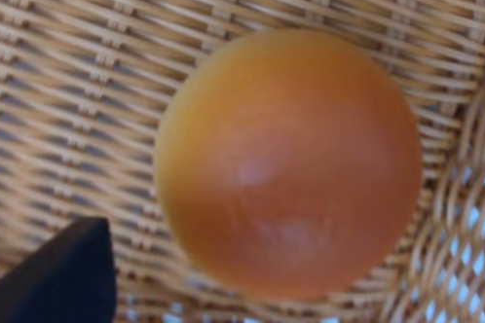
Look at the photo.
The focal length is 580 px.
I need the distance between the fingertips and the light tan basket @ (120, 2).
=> 8.6 cm
